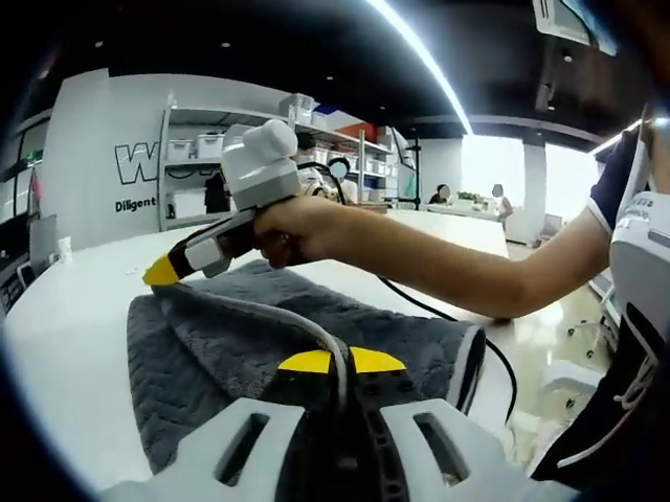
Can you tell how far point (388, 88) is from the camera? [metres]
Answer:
In camera coordinates, point (388, 88) has a depth of 2.164 metres.
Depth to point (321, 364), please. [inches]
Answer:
The depth of point (321, 364) is 3.4 inches.
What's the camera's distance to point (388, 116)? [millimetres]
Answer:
From the viewpoint of this photo, point (388, 116) is 2710 millimetres away.
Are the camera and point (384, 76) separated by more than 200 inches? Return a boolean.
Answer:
False
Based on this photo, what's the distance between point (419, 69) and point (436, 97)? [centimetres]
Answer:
The distance from point (419, 69) to point (436, 97) is 48.6 centimetres.
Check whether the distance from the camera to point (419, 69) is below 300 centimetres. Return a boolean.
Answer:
True
